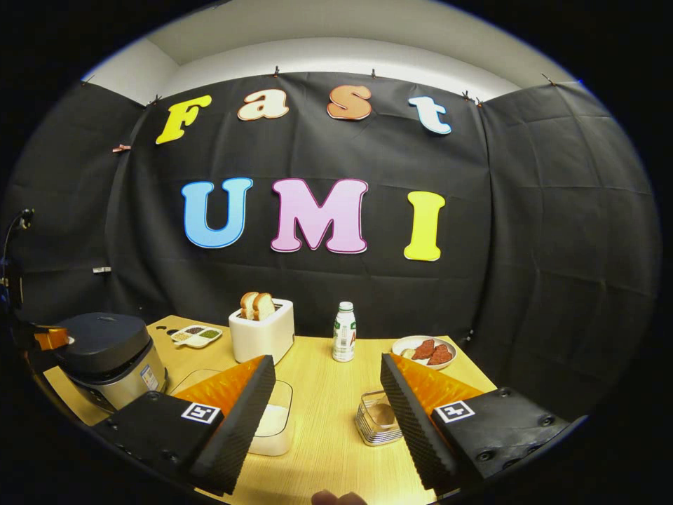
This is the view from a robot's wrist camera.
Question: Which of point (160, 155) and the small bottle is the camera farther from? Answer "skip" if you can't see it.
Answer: point (160, 155)

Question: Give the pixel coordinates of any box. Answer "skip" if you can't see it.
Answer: (274, 421)

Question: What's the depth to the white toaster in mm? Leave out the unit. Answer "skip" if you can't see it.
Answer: 504

